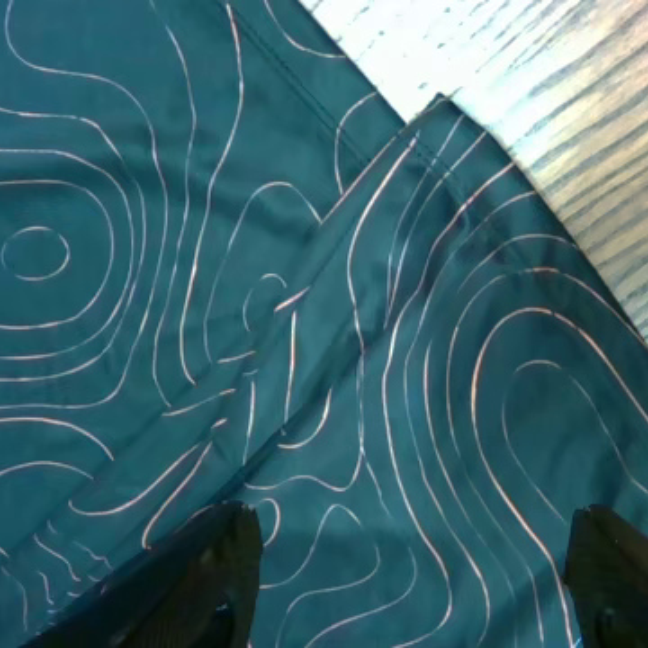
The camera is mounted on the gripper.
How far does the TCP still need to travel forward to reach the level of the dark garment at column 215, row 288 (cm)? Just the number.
13.0

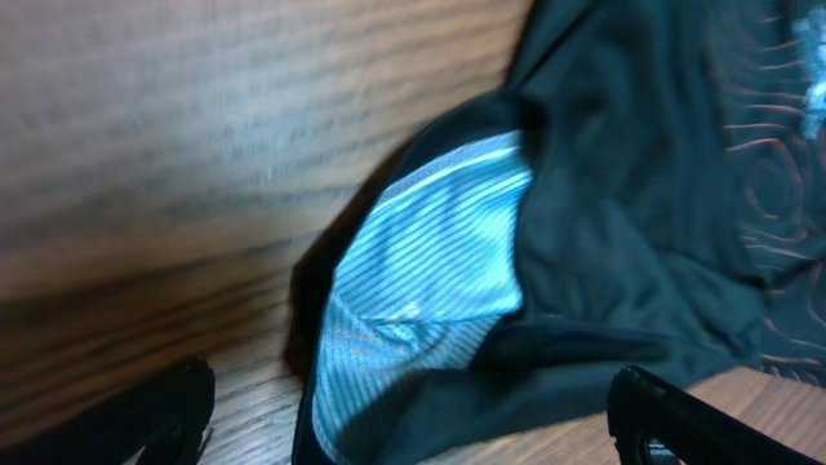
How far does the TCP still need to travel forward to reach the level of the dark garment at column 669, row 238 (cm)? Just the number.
9.1

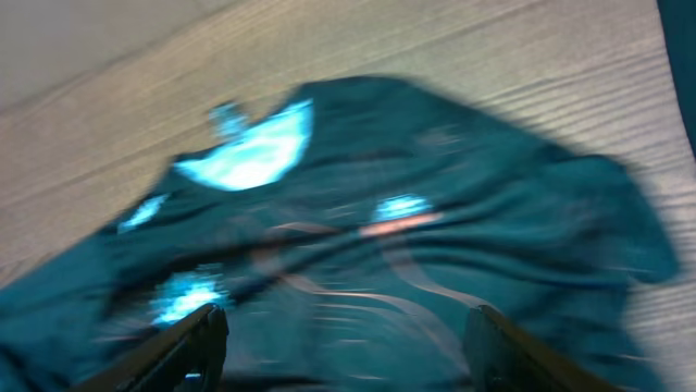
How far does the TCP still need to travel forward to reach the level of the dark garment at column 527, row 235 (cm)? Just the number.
19.3

